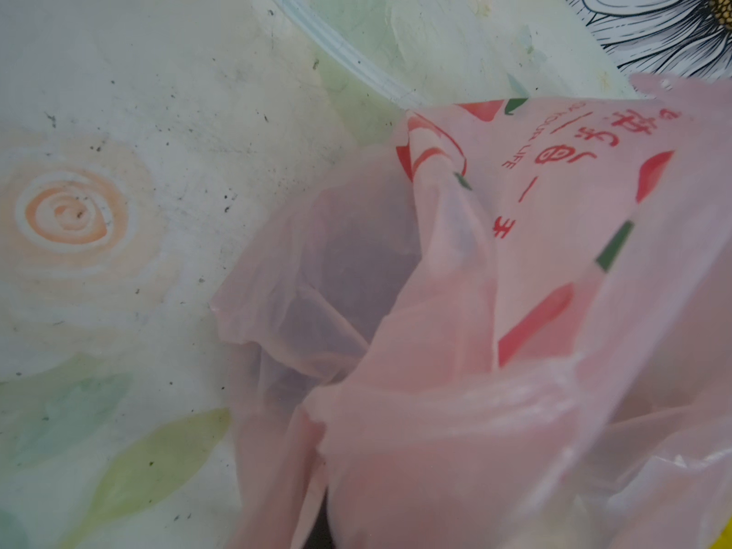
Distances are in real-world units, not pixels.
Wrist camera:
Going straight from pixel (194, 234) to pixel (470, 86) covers 25 centimetres.
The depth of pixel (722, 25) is 35 centimetres.
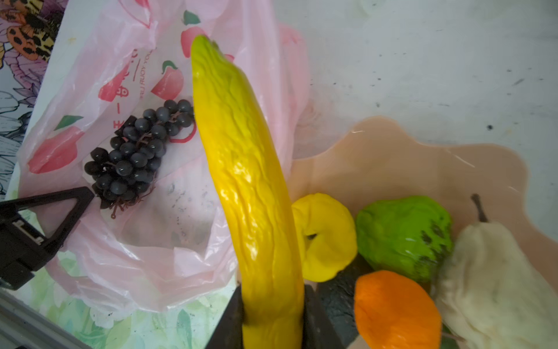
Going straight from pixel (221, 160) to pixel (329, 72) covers 24 centimetres.
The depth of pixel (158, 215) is 29 centimetres.
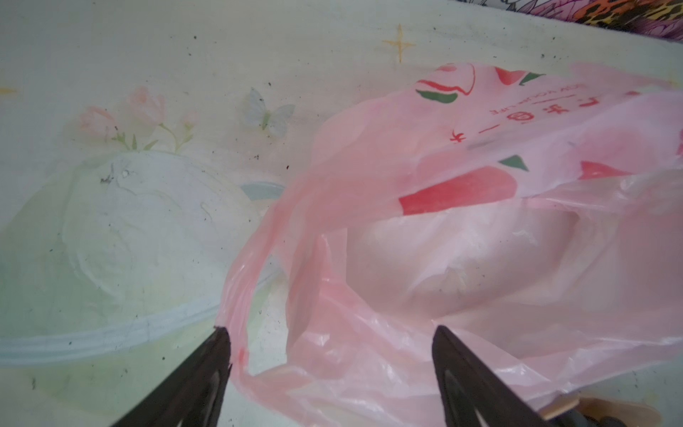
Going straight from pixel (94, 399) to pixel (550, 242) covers 45 centimetres.
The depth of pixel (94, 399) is 18 centimetres.
